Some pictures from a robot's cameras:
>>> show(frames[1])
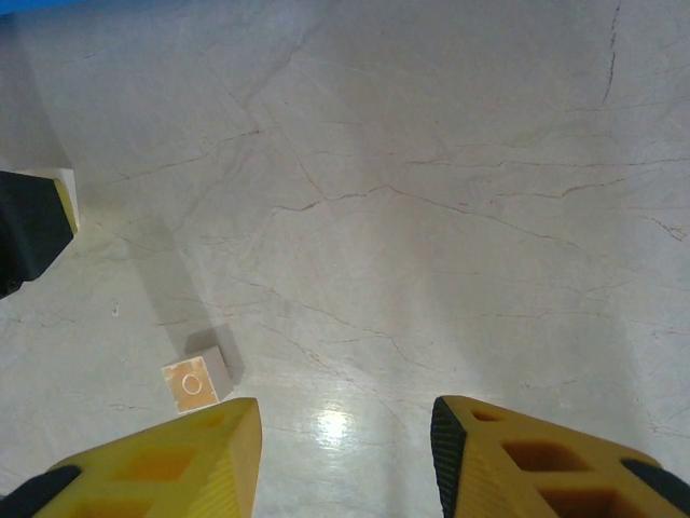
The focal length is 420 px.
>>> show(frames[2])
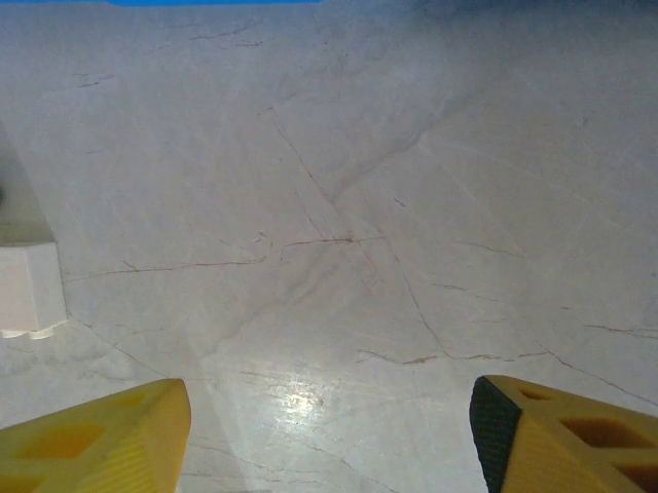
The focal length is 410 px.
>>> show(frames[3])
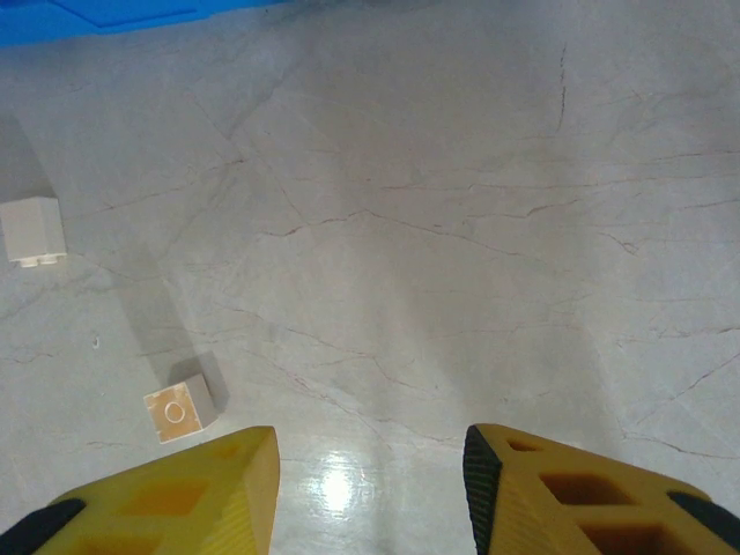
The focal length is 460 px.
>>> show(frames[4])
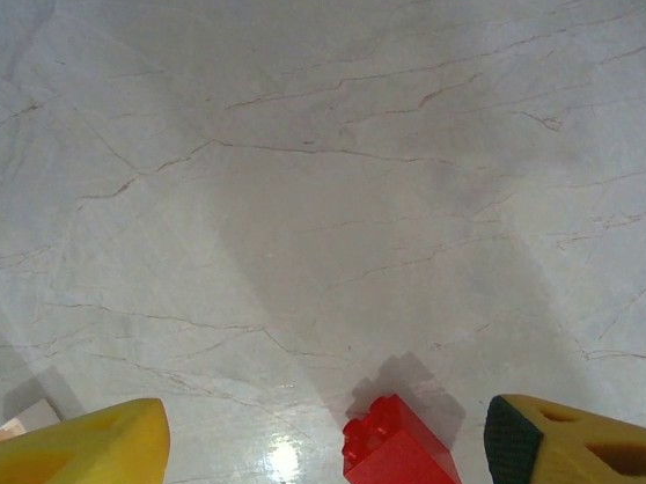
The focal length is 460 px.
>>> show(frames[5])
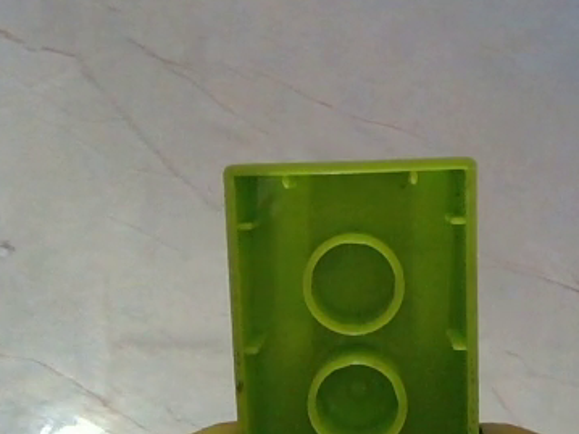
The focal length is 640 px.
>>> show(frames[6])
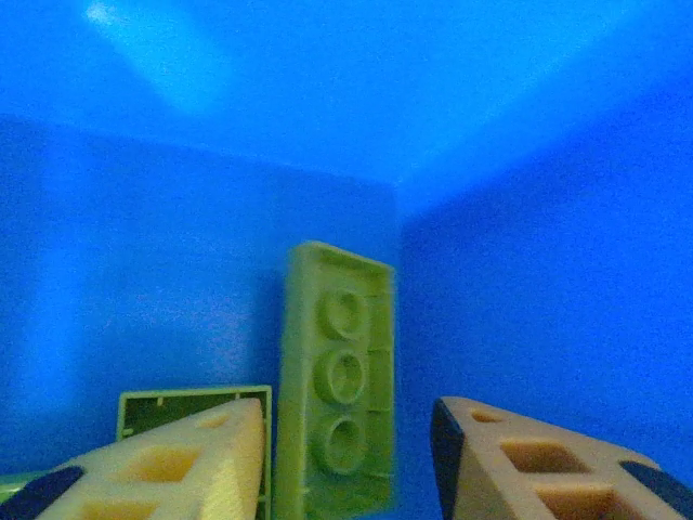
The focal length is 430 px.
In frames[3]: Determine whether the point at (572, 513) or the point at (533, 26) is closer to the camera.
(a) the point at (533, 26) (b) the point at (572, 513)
b

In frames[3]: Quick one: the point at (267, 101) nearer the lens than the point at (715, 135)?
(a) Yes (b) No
b

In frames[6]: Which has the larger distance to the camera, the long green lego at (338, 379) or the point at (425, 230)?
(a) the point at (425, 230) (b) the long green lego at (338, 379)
a

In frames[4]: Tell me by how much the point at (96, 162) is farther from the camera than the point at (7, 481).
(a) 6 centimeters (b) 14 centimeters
b

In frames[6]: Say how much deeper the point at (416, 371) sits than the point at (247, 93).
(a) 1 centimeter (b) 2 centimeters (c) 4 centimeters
b

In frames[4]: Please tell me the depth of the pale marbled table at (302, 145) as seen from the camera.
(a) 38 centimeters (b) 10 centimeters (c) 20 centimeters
c

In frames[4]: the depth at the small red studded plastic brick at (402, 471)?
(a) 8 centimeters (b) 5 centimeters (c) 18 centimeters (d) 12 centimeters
c

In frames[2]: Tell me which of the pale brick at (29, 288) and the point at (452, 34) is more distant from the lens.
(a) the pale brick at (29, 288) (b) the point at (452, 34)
a

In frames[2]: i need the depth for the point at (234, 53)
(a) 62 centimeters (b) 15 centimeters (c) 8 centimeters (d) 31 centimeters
b

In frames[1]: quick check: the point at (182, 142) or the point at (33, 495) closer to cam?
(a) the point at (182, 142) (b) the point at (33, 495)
b

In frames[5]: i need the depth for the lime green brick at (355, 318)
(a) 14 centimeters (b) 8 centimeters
b

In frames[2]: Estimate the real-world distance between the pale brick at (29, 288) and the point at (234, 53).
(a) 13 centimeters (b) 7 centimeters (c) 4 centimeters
a

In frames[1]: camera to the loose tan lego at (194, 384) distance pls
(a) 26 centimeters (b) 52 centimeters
a

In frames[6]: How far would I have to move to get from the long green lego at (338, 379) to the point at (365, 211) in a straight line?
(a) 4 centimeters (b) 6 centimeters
b

